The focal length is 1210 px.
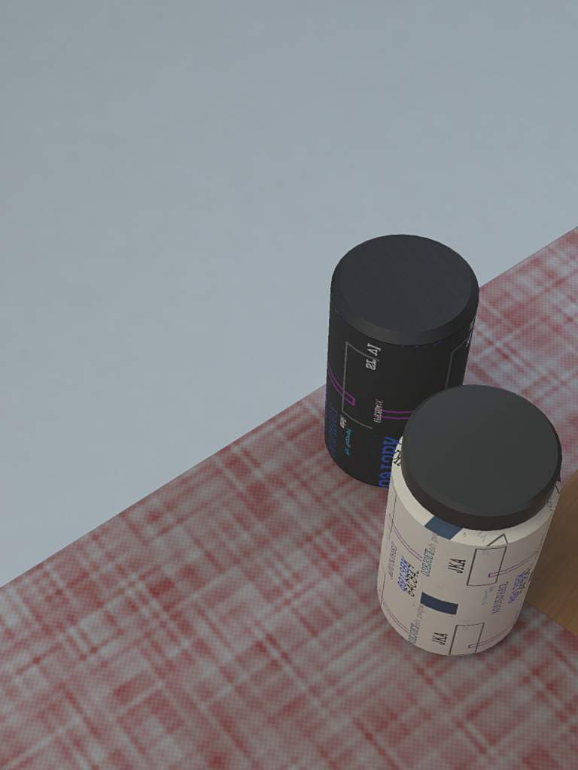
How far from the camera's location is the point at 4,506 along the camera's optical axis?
1.708m

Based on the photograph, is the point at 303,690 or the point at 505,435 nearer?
the point at 505,435

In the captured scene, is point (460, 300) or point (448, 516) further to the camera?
point (460, 300)

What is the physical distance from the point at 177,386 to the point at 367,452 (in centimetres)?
126.5

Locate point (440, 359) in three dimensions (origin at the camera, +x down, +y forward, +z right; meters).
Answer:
(-0.011, 0.533, 0.067)

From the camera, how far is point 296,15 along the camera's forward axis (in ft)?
7.846

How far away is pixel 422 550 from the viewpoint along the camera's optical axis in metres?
0.491

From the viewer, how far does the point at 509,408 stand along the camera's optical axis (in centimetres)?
48.8

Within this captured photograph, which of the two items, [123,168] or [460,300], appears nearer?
[460,300]

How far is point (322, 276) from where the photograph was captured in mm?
1973

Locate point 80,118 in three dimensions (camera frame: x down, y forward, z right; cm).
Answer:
(-48.5, 220.5, -38.0)

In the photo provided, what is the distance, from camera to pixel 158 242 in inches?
79.45

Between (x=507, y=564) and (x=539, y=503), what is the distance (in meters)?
0.036

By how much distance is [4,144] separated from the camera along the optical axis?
2162 mm

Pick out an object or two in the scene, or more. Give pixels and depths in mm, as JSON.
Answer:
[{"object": "can", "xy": [392, 344], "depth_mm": 520}]

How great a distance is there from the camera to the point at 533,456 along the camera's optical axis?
0.474 meters

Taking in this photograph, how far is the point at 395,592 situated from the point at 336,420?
9.5 centimetres

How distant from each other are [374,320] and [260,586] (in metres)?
0.146
